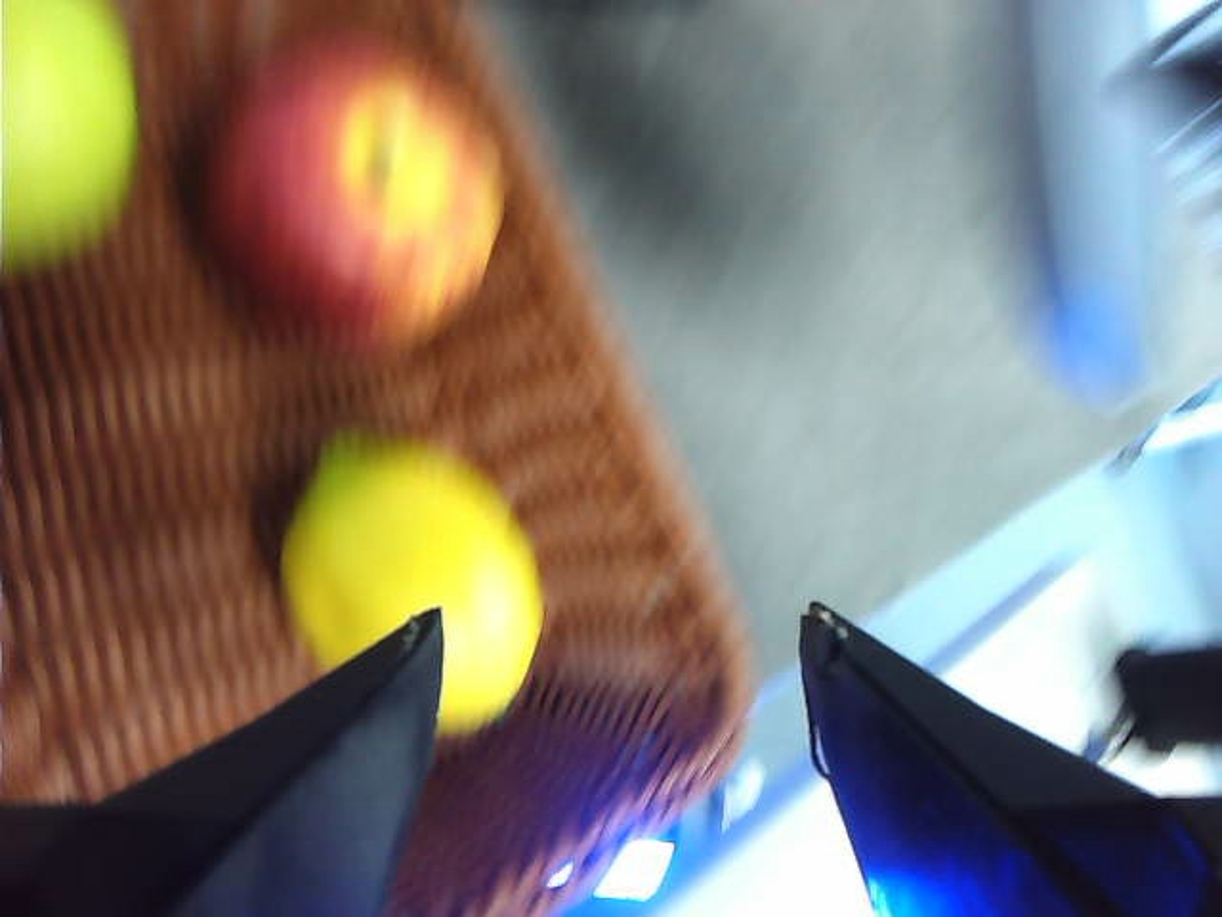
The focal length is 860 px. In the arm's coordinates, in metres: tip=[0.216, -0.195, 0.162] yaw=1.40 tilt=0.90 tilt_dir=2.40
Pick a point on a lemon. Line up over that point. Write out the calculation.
Lemon: pixel (411, 562)
Where the gripper would land: (624, 635)
Gap right in the picture ~ 0.002 m
Gap up in the picture ~ 0.033 m
Picture right, in the arm's axes = (cos(yaw), sin(yaw)) = (cos(1.40), sin(1.40)) = (0.170, 0.985)
Picture up, in the arm's axes = (-sin(yaw), cos(yaw)) = (-0.985, 0.170)
Move = gap right * picture right + gap up * picture up = 0.002 * (0.170, 0.985) + 0.033 * (-0.985, 0.170) = (-0.032, 0.008) m
New position = tip + move = (0.216, -0.195) + (-0.032, 0.008) = (0.184, -0.187) m
Distance to move = sqrt((-0.032)**2 + 0.008**2) = 0.033 m
Lined up before moving (within 0.02 m)? 0.033 >= 0.02, so no
